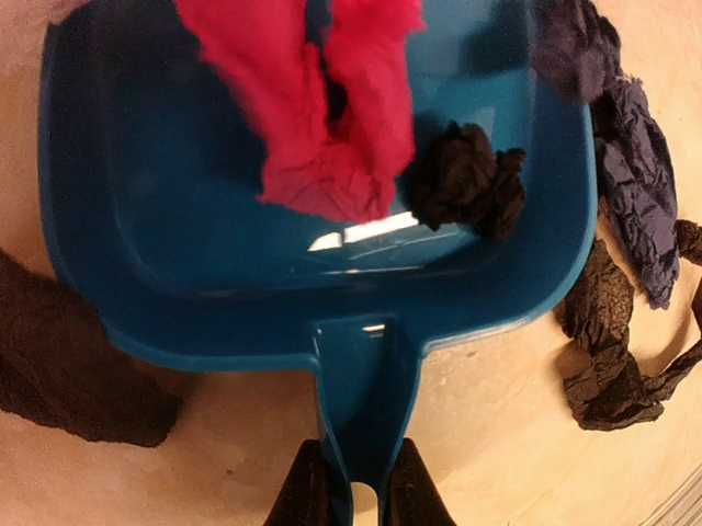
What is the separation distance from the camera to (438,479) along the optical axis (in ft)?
0.342

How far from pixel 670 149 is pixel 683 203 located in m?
0.022

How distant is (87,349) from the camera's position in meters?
0.069

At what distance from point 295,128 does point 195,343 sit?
0.043 meters

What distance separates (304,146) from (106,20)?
67 millimetres

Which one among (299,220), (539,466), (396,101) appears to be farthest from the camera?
(539,466)

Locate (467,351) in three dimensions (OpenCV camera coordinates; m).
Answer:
(0.031, 0.024, 0.100)

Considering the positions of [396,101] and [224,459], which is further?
[224,459]

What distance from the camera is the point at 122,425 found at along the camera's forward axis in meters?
0.079

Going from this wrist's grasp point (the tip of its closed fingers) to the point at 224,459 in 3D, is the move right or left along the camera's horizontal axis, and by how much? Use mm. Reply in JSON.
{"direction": "left", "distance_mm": 36}

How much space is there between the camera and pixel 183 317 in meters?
0.077

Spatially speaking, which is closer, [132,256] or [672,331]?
[132,256]

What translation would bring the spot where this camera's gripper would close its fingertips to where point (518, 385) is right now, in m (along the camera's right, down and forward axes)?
(0.049, -0.014, 0.011)

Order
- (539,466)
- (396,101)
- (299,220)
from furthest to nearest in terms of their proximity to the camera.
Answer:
(539,466) > (299,220) > (396,101)

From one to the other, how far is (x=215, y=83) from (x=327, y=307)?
0.057 meters

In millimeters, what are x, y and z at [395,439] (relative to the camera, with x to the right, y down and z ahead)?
(10, 39, 79)

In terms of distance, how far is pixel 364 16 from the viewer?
0.058 meters

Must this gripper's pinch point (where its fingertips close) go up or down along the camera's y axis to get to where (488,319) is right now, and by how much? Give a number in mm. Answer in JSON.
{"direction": "up", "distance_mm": 40}

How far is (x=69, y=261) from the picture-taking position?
6.4 cm

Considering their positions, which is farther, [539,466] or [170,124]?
[539,466]

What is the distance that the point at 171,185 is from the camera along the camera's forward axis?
8.2cm

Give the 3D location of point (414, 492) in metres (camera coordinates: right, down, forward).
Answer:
(0.012, 0.046, 0.068)

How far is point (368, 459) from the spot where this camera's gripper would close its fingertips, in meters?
0.013

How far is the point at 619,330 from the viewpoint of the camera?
9.9 cm

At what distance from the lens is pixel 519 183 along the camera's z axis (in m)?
0.085

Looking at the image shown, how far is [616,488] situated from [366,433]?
139 millimetres

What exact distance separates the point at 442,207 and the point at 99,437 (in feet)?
0.348
